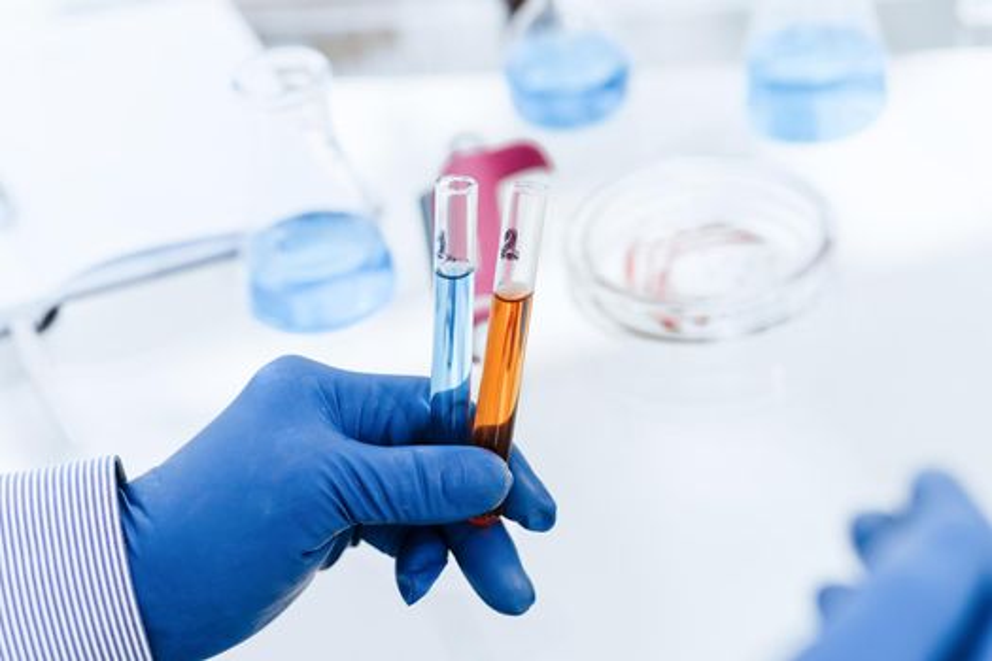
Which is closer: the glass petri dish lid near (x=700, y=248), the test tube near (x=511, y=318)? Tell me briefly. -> The closer one is the test tube.
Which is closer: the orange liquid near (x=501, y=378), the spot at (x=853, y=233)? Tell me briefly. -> The closer one is the orange liquid near (x=501, y=378).
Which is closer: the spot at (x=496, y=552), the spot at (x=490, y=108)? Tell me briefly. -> The closer one is the spot at (x=496, y=552).
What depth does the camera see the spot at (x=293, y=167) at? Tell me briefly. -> 72.0 centimeters or so.
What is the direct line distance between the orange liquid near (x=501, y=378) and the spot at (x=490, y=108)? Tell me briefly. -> About 25.6 centimeters.
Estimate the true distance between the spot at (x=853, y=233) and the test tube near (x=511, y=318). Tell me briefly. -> I get 20.6 centimeters.
